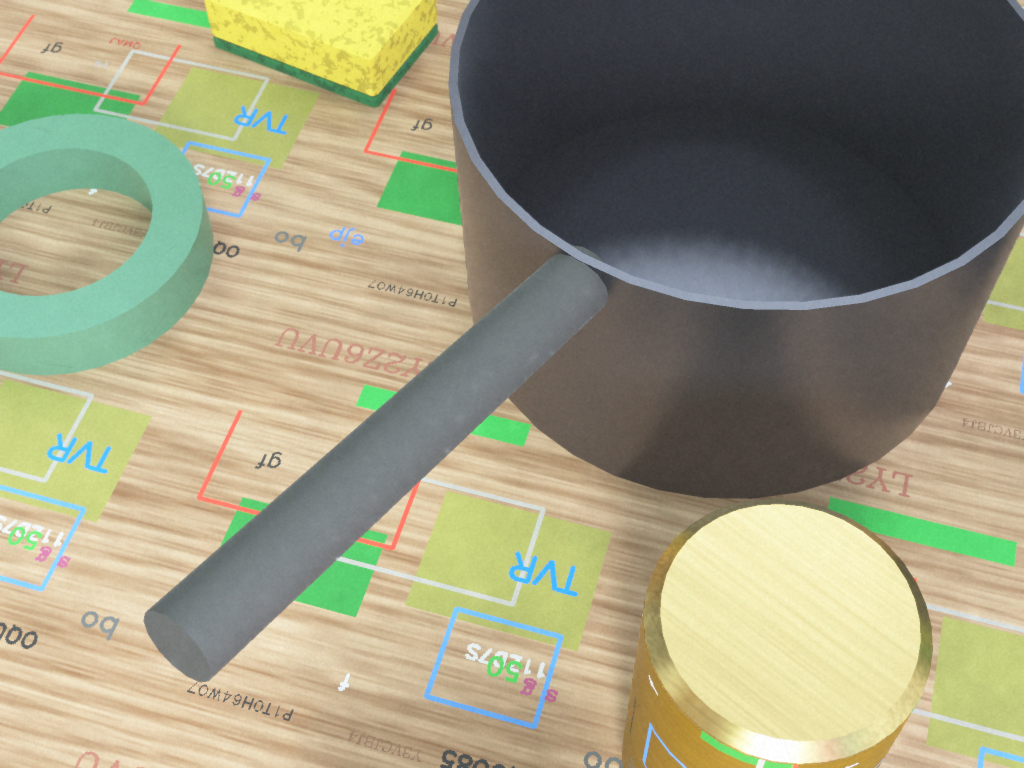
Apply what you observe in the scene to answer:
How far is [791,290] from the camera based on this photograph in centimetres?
55.7

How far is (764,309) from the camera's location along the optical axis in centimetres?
41.3

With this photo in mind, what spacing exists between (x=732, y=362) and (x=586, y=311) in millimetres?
50

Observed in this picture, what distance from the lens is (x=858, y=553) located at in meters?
0.37

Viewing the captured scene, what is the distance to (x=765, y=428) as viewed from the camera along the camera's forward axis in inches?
18.43

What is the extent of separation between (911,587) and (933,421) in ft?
0.56

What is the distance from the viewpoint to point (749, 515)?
380 mm

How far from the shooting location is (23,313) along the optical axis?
1.735 feet

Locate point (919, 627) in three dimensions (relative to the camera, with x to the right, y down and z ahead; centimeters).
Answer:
(10.4, 6.2, 36.1)

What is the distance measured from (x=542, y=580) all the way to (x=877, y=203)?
0.22 m

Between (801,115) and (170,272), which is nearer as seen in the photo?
(170,272)

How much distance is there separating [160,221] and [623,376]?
206mm

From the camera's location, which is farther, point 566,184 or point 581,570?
point 566,184

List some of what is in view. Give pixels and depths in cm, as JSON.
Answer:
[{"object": "can", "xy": [776, 644], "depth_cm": 35.9}]

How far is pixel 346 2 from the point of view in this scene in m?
0.61

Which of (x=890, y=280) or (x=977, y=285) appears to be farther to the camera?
(x=890, y=280)

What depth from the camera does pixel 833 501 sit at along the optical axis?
50.8cm

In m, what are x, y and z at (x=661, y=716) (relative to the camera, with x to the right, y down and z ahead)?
(0.039, 0.087, 0.370)
